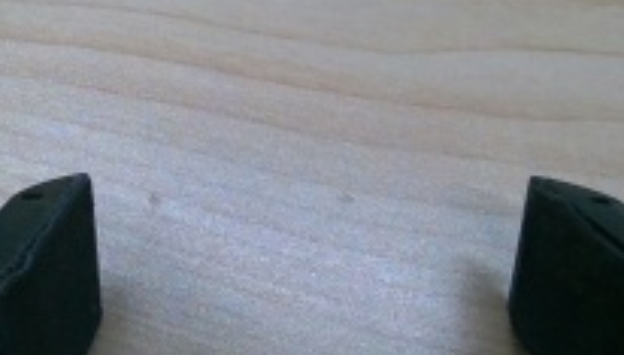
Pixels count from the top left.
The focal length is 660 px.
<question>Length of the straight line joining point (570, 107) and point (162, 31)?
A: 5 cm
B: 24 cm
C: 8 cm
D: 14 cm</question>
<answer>C</answer>
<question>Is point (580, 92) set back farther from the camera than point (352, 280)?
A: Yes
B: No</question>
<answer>A</answer>
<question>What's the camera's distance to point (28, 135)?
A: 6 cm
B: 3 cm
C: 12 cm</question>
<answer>C</answer>
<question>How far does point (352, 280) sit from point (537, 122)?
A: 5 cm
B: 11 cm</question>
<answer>A</answer>
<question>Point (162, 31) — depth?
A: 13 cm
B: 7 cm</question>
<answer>A</answer>
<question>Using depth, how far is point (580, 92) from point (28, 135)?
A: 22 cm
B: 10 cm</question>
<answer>B</answer>
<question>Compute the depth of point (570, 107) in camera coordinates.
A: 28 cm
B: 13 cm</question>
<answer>B</answer>
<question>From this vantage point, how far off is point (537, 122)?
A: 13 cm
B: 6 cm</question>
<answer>A</answer>
